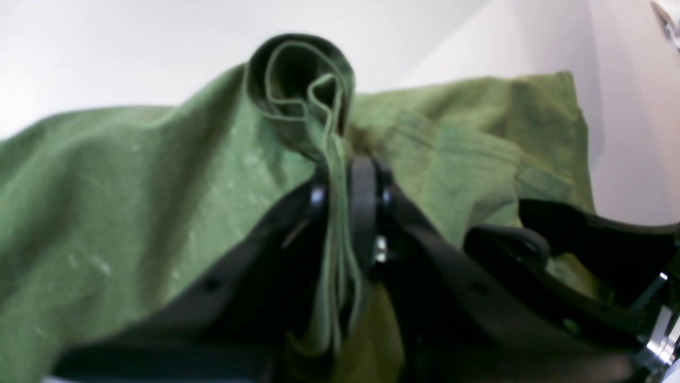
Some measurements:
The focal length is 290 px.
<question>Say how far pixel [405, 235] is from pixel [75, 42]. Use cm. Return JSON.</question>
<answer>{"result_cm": 19.1}</answer>
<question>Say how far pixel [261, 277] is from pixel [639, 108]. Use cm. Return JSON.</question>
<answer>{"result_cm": 43.0}</answer>
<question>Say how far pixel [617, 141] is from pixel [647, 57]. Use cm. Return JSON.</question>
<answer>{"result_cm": 14.2}</answer>
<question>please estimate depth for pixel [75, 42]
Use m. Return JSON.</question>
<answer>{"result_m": 0.146}</answer>
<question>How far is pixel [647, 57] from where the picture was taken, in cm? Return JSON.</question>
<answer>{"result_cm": 33.0}</answer>
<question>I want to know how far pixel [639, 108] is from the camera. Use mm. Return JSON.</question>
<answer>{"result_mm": 307}</answer>
